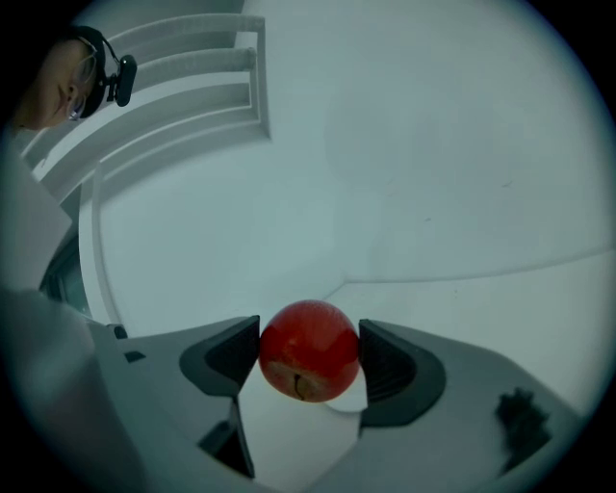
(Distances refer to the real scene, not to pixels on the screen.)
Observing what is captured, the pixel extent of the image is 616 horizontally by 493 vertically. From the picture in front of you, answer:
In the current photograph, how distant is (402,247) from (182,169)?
886 millimetres

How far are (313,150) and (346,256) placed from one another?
0.412m

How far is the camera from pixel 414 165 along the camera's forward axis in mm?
236

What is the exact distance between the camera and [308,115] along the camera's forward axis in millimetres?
377

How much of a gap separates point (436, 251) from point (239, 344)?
1.345 ft

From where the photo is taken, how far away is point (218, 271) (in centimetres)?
45.7

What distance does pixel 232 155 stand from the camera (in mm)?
572

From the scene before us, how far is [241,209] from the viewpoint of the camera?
0.537m

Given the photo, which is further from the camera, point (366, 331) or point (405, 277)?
point (405, 277)

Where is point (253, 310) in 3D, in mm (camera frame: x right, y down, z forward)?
(-202, 232, 486)

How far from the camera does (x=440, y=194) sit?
22.4 cm

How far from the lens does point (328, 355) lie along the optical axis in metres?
0.064

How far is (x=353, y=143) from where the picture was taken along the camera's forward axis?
31.8 centimetres

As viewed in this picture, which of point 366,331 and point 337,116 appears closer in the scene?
point 366,331

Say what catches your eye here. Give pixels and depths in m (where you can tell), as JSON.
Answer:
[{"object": "plate", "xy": [344, 402]}, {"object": "red apple", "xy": [310, 350], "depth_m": 0.065}]

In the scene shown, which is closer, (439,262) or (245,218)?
(439,262)

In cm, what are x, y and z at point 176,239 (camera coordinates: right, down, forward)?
(-48.5, -2.9, 42.3)

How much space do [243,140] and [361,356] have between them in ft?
2.950
